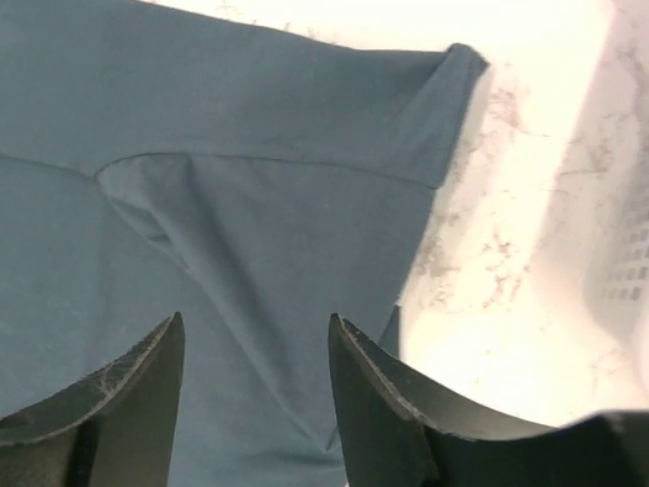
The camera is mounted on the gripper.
the cloth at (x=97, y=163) L/R of the jaws ... left
